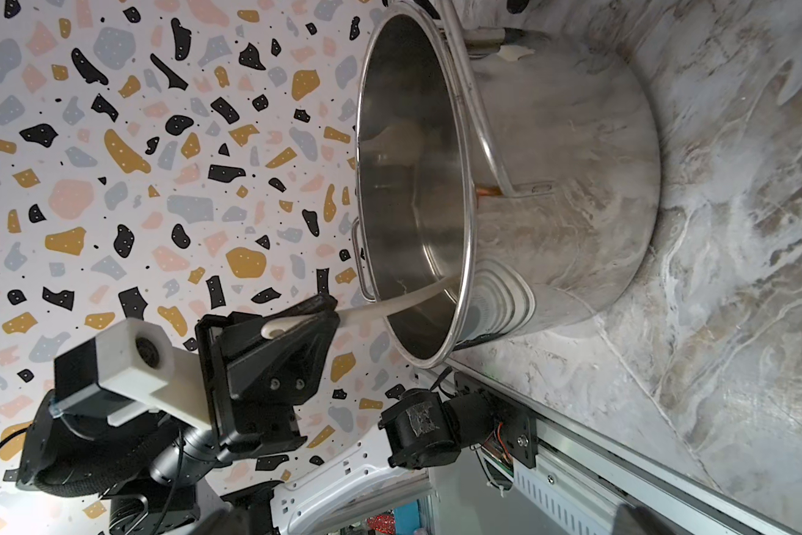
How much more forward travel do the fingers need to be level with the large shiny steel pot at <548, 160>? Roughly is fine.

approximately 0.20 metres

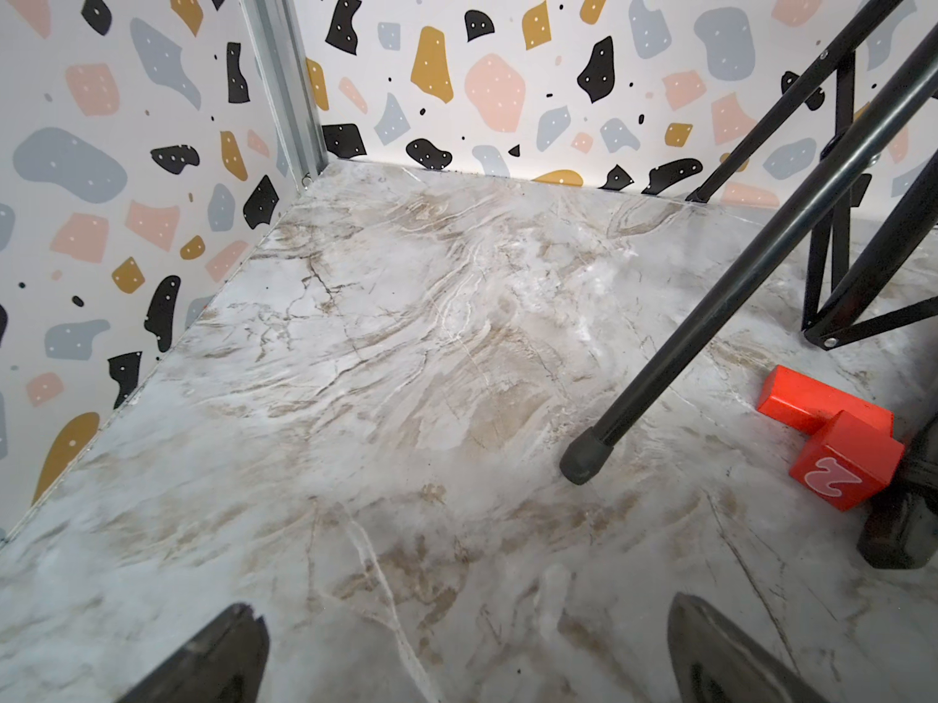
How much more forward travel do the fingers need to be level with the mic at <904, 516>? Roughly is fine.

approximately 0.08 metres

